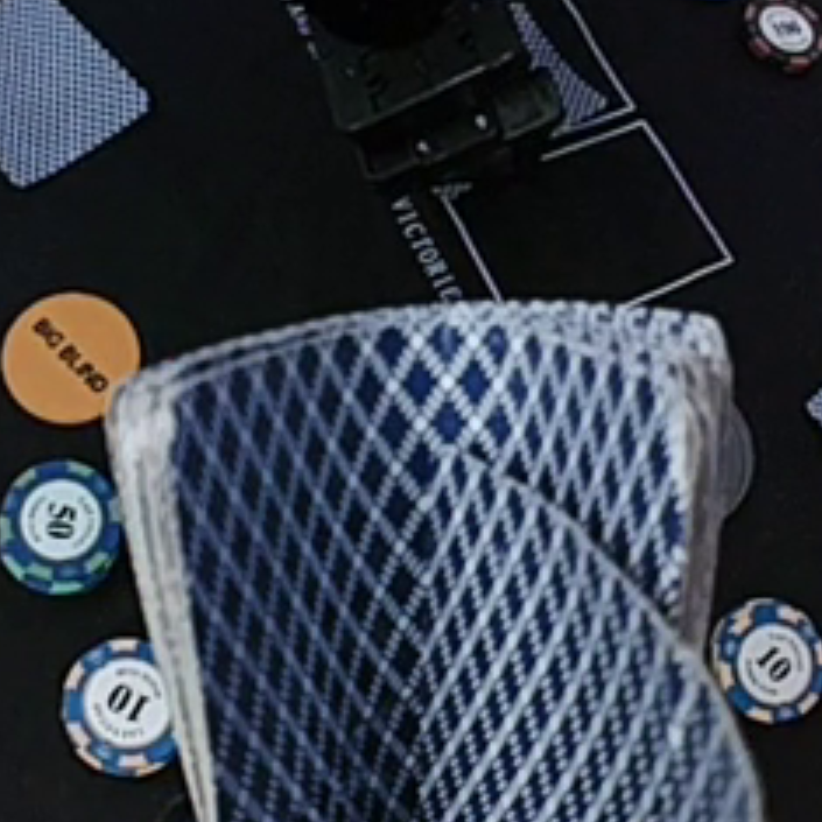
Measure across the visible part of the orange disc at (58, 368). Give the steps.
True size: about 4.8 cm
Edges: (27, 412), (107, 301)
Size in the image = sqrt((107 - 27)^2 + (412 - 301)^2) = 137 px
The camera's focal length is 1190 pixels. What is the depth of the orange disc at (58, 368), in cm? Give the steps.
Distance = focal length * true size / size in the image = 1190 * 4.8 / 137 = 41.7 cm
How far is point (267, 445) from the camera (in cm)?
6.6
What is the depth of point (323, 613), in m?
0.067
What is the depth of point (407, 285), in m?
0.432
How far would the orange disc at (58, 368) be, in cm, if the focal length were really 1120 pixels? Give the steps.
Distance = focal length * true size / size in the image = 1120 * 4.8 / 137 = 39.2 cm
